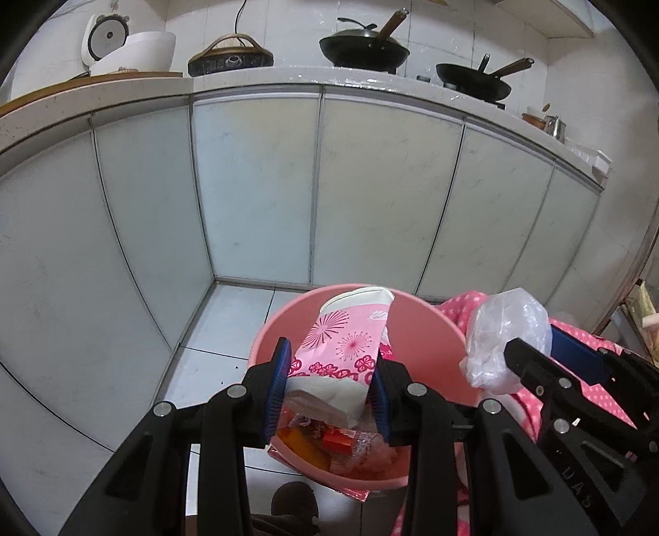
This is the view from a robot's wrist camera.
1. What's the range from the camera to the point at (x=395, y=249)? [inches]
31.7in
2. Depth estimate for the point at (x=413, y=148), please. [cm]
59.4cm
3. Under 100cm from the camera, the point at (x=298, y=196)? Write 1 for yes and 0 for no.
1
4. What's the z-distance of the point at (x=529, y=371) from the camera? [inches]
3.3in
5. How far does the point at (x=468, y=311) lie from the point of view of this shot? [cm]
28.8cm
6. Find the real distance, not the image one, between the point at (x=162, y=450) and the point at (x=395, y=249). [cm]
81.6cm
